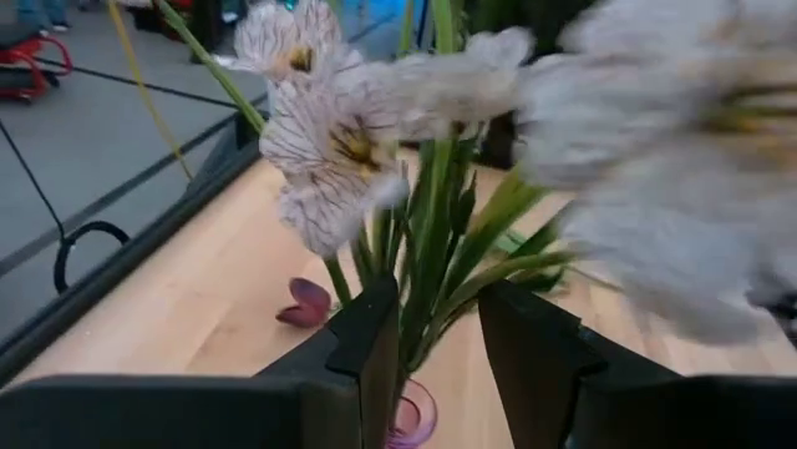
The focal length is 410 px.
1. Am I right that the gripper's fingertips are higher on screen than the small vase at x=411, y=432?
Yes
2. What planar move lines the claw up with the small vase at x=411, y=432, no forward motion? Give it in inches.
Left: 0.1 inches and down: 8.0 inches
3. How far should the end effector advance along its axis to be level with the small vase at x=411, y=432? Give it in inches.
About 5.8 inches
